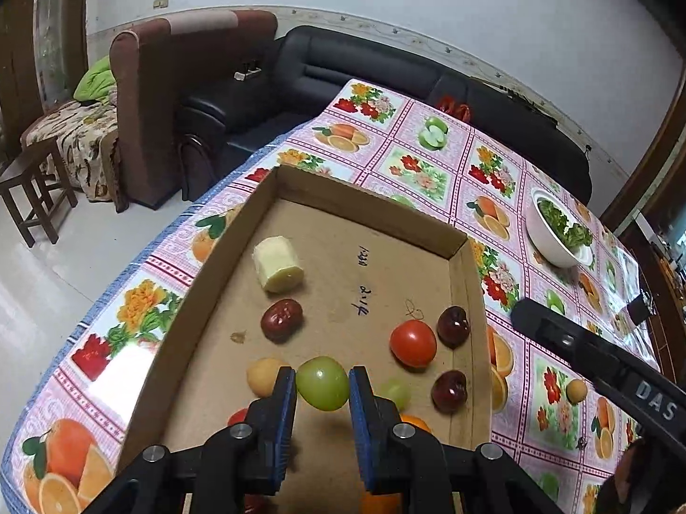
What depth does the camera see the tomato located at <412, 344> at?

Approx. 18.8 cm.

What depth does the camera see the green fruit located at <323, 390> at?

Approx. 11.2 cm.

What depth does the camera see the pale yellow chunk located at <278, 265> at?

Approx. 19.6 cm.

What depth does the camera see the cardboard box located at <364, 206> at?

Approx. 26.5 cm.

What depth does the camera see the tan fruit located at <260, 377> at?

Approx. 16.0 cm.

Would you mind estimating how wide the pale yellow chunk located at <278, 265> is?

Approx. 3.1 cm.

